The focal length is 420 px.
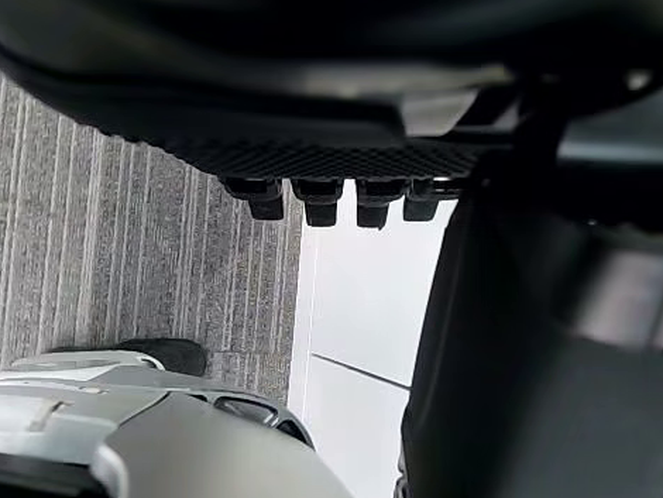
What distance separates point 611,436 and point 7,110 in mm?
688

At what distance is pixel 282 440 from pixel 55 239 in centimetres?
56.6

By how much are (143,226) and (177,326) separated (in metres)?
0.143

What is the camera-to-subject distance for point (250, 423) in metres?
0.100

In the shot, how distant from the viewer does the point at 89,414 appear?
0.271 feet

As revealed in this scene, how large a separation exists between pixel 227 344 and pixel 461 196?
58.6 centimetres

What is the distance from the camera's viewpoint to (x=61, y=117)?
563 millimetres

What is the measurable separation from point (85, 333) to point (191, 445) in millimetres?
559

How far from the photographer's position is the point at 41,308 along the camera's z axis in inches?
20.95

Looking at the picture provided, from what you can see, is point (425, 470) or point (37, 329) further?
point (37, 329)

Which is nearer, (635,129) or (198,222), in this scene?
(635,129)

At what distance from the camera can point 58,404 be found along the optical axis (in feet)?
0.253

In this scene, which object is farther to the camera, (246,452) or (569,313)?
(246,452)

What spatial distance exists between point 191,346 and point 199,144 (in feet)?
1.827

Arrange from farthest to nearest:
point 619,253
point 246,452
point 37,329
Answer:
point 37,329 → point 246,452 → point 619,253

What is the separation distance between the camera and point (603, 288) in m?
0.040

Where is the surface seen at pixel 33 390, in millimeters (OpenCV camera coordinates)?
(-60, 28, 83)

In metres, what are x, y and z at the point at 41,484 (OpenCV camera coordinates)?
(-0.044, 0.036, 0.062)

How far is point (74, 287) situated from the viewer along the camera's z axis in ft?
1.791

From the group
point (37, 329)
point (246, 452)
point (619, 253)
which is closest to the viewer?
point (619, 253)

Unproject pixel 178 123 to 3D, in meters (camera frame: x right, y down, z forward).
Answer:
(-0.020, -0.017, 0.059)

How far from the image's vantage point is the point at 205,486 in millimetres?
63

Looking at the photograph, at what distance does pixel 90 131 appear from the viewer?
1.877ft
